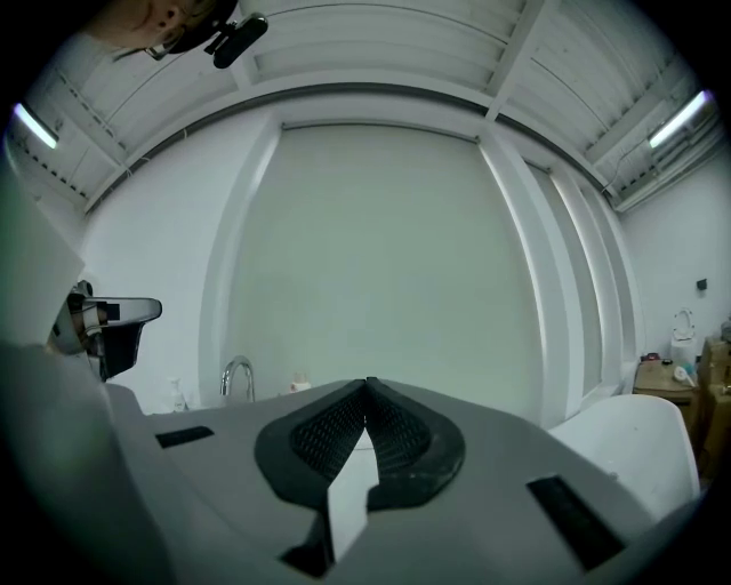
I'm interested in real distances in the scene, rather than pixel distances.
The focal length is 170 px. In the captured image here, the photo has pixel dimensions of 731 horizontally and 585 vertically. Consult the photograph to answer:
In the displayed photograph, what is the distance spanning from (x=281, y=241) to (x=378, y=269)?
17.41 inches

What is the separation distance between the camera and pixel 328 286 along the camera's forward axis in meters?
0.663

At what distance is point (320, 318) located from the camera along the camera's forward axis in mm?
633

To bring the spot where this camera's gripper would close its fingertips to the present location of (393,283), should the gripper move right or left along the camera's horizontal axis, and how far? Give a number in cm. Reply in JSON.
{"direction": "right", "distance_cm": 11.4}

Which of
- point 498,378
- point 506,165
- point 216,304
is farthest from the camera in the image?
point 506,165

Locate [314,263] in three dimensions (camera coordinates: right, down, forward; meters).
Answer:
(-0.212, -0.121, 0.682)

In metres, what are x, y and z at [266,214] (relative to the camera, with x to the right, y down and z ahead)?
(-0.486, -0.383, 0.728)

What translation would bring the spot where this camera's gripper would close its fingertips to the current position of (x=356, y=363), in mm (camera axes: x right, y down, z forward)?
(-29, 207, 498)

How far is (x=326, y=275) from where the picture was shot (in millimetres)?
672

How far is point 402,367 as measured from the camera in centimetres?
61.0

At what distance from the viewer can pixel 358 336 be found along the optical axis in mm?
626

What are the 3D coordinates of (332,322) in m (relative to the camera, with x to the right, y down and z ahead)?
(-0.126, 0.112, 0.632)

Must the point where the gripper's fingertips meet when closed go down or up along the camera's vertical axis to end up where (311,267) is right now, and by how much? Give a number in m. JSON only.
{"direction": "up", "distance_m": 0.155}

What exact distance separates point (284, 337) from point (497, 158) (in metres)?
1.681

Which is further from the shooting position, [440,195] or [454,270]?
[440,195]

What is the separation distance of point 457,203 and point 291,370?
111.1 cm

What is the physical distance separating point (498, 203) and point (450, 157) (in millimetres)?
442

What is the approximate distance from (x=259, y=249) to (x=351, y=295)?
463 mm

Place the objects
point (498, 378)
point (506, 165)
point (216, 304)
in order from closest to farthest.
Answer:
point (216, 304) < point (498, 378) < point (506, 165)

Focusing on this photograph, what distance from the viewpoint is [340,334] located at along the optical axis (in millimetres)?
624

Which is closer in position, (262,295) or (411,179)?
(262,295)

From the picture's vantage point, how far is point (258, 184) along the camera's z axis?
77.2 cm

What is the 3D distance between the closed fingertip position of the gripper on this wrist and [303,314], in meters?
0.578

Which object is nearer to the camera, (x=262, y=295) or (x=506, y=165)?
(x=262, y=295)

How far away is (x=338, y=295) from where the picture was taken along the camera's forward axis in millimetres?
657

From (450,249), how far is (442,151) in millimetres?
787

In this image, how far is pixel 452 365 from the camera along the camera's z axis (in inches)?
24.48
